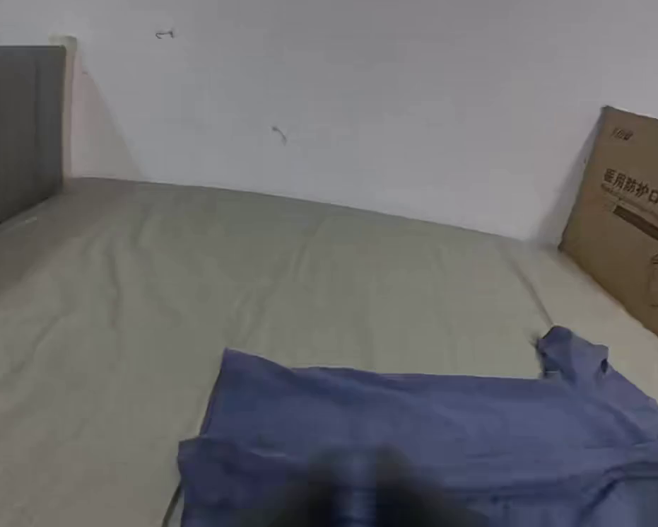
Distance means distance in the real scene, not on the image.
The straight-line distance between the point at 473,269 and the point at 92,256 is 74.4 cm.
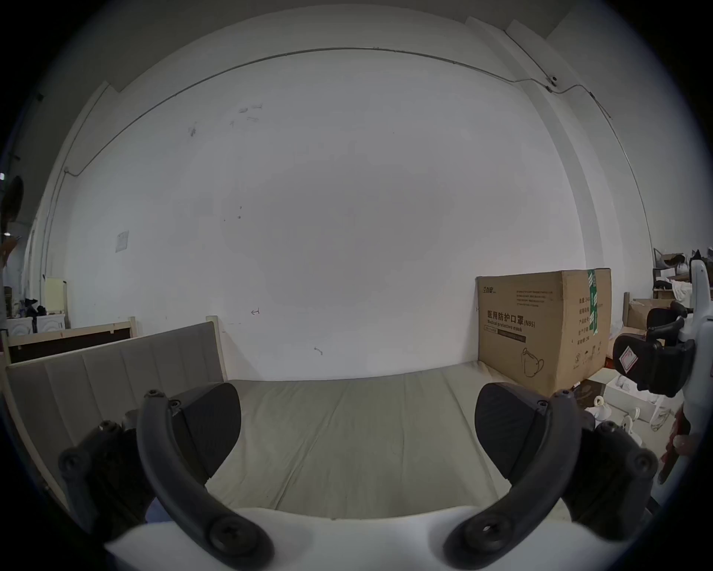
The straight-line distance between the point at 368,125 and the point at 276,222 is 85.0 cm.
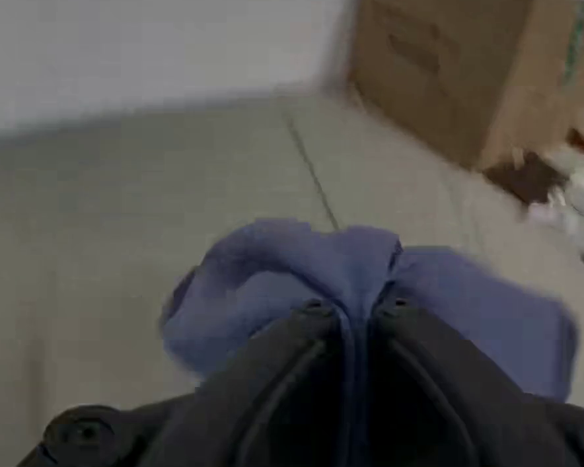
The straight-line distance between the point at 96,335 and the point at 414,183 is 67.1 cm.
